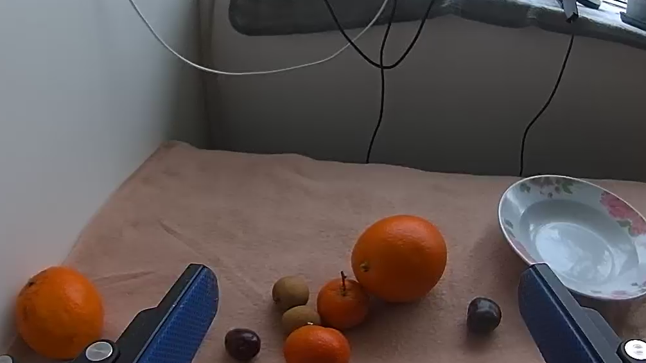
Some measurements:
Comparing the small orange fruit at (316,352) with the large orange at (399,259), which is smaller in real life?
the small orange fruit
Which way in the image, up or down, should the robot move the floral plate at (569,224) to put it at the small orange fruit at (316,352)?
down
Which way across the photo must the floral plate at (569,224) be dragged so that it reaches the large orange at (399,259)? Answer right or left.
left
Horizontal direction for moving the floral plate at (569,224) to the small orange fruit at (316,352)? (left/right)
left
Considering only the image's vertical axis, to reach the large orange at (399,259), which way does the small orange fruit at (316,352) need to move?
up
